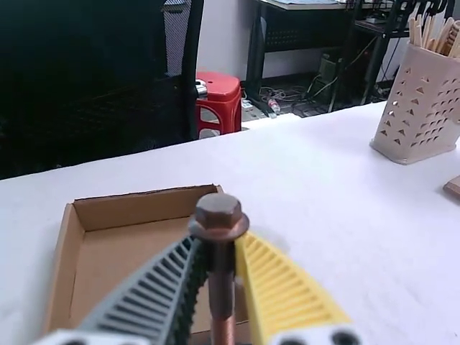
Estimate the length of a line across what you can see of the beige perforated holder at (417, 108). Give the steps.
Actual span ≈ 15.1 cm
Edge pixels: (406, 163), (446, 57)
Apparent span = √((446 − 406)² + (163 − 57)²) = 113 px
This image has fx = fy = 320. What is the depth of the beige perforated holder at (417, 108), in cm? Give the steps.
Distance = focal length × actual span ÷ apparent span = 320 × 15.1 ÷ 113 = 42.8 cm
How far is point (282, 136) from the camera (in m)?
0.529
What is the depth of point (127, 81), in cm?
75.5
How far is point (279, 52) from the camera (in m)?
2.432
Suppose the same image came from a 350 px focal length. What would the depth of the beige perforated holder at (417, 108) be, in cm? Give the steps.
Distance = focal length × actual span ÷ apparent span = 350 × 15.1 ÷ 113 = 46.8 cm
